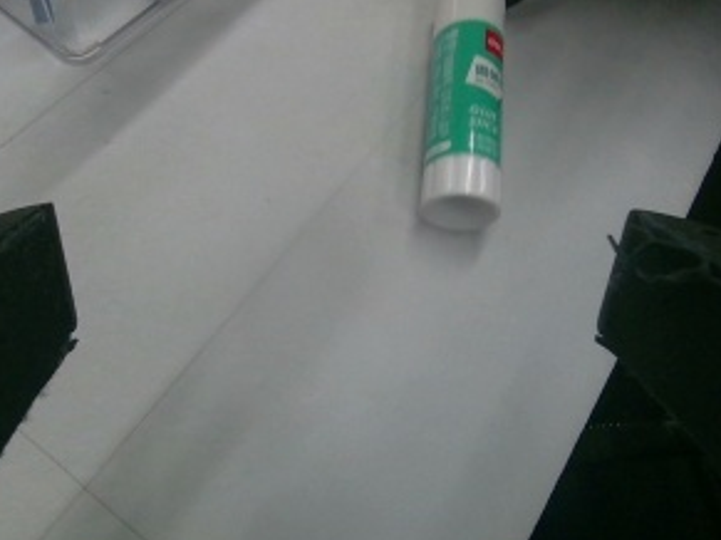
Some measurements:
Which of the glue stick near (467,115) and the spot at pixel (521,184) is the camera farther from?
The spot at pixel (521,184).
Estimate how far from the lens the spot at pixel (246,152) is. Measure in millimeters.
180 mm.
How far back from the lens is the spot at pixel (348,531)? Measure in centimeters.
14.6 cm.
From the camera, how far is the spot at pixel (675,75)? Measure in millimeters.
250 mm.
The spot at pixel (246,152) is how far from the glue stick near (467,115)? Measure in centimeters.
7.3 cm.
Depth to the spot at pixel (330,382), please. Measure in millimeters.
160 mm.
